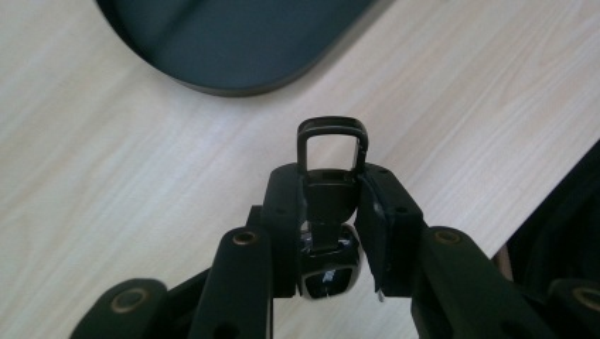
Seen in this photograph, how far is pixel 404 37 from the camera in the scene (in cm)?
20.4

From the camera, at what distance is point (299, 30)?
0.649ft

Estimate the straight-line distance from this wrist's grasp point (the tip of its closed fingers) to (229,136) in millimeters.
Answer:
106

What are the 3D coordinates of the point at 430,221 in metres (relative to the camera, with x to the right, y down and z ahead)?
(0.091, 0.036, 0.211)

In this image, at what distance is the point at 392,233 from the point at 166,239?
168mm

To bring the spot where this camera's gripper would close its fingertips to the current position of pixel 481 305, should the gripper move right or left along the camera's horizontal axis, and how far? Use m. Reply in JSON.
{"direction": "right", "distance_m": 0.020}

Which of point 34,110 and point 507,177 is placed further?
point 507,177

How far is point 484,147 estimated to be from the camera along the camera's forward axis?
212mm

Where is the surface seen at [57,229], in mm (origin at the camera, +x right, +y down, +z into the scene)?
(-154, 39, 194)

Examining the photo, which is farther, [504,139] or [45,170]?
[504,139]

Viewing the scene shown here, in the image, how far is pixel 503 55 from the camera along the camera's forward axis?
0.21 m

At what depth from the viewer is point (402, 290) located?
0.08 m

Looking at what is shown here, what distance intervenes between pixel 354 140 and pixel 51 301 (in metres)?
0.22

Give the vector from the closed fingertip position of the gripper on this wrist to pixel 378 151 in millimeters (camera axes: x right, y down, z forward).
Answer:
(43, -18, 94)

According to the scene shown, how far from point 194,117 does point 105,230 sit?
93 millimetres

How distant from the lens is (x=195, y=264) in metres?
0.20

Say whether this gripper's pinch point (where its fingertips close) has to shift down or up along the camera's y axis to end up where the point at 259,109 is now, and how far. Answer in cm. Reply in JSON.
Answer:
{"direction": "up", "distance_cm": 4.5}

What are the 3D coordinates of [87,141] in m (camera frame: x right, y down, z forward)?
(-0.134, -0.017, 0.192)

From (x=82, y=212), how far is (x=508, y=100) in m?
0.29

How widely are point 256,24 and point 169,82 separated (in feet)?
0.22

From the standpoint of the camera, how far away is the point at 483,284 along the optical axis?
56mm

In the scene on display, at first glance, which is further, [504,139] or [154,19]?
[504,139]

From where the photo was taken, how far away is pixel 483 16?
0.21 meters

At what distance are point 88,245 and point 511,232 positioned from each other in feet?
0.94

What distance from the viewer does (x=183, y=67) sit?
193 millimetres
